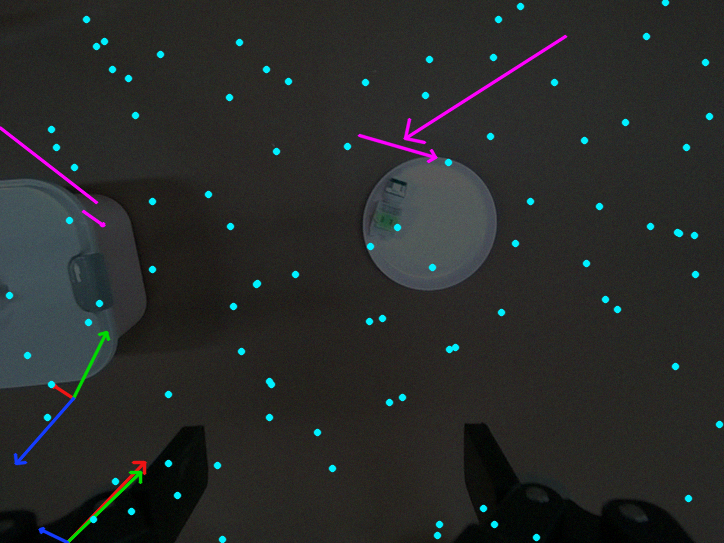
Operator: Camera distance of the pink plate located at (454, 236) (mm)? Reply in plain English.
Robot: The camera sees the pink plate located at (454, 236) at a depth of 624 mm.
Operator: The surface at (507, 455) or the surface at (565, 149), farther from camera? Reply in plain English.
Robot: Between the surface at (507, 455) and the surface at (565, 149), the object deeper in the scene is the surface at (507, 455).
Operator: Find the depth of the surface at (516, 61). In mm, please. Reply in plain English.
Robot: From the lens, the surface at (516, 61) is about 575 mm away.
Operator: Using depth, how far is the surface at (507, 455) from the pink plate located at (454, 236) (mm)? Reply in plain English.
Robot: The distance from the surface at (507, 455) to the pink plate located at (454, 236) is 370 mm.
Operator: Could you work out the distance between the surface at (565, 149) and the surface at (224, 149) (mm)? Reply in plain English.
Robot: The Euclidean distance from the surface at (565, 149) to the surface at (224, 149) measures 470 mm.
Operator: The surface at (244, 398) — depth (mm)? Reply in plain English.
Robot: The distance from the camera to the surface at (244, 398) comes out to 687 mm.
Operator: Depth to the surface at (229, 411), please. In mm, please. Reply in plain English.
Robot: The range from the camera to the surface at (229, 411) is 692 mm.
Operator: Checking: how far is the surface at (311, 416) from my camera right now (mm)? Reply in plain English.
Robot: The camera sees the surface at (311, 416) at a depth of 692 mm.
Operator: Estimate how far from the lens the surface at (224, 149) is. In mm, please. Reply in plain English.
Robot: The camera sees the surface at (224, 149) at a depth of 605 mm.
